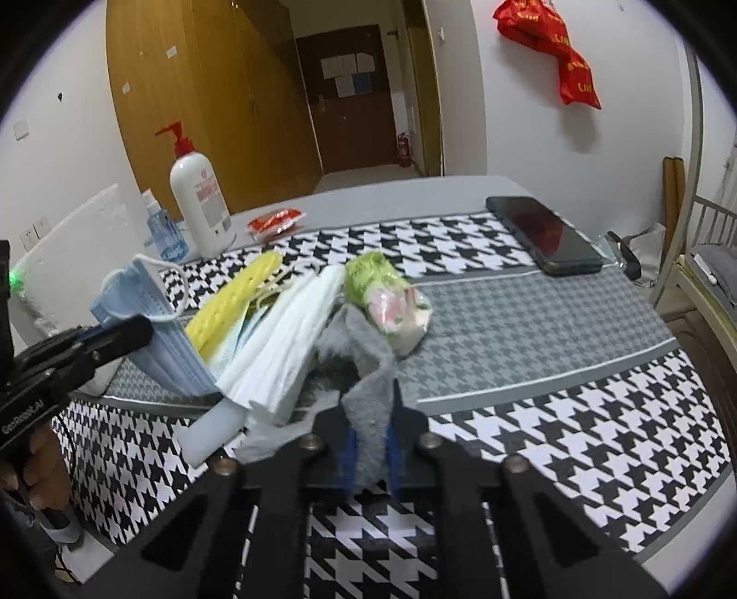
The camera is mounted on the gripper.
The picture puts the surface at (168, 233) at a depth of 349 mm.
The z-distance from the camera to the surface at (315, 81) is 2606 mm.
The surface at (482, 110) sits 901 mm from the camera.
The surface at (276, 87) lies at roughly 1809 mm from the camera.
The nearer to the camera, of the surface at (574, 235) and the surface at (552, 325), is the surface at (552, 325).
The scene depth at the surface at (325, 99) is 2786 mm.
